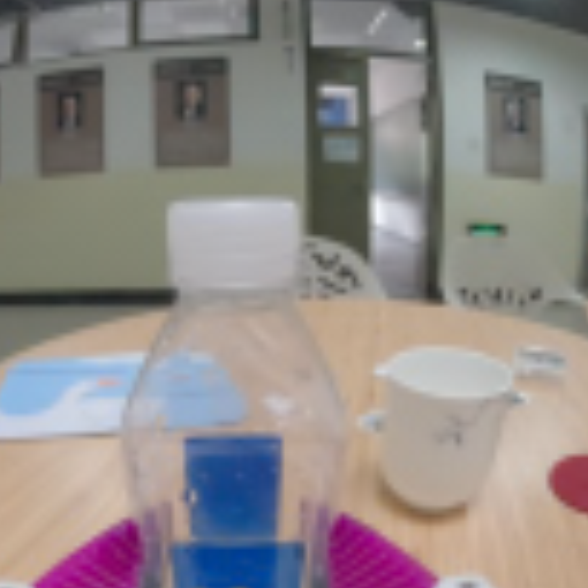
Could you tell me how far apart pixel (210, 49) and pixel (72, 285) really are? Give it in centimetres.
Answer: 227.7 centimetres
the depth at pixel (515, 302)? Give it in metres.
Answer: 1.793 metres
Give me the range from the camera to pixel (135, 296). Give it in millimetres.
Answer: 4055 millimetres
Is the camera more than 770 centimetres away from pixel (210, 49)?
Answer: No
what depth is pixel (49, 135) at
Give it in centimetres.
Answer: 367.3 centimetres
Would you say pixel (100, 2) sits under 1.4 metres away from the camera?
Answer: No
